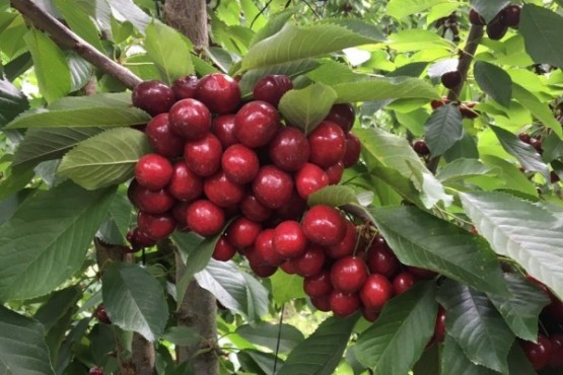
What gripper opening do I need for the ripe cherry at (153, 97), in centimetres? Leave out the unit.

2.6

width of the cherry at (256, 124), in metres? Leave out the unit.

0.027

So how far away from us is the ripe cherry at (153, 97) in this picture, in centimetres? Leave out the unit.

51.8

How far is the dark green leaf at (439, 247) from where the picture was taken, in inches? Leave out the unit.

19.0

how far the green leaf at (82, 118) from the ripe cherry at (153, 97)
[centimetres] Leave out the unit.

4.4

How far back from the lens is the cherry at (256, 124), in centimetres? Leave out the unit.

48.6

